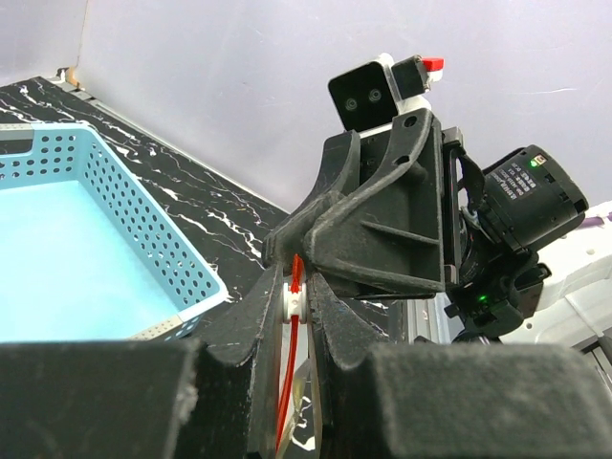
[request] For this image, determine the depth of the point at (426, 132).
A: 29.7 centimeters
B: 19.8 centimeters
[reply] B
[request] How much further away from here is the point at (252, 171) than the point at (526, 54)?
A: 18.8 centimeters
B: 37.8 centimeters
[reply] A
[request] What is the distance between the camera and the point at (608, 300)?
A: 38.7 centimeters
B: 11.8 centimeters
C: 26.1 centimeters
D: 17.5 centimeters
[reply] A
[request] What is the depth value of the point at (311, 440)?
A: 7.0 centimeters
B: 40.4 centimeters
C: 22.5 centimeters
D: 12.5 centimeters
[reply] B
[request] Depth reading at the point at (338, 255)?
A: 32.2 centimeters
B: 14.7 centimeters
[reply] B
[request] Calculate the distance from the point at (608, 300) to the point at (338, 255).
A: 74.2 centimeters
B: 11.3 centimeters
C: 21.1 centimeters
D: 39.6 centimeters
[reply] D
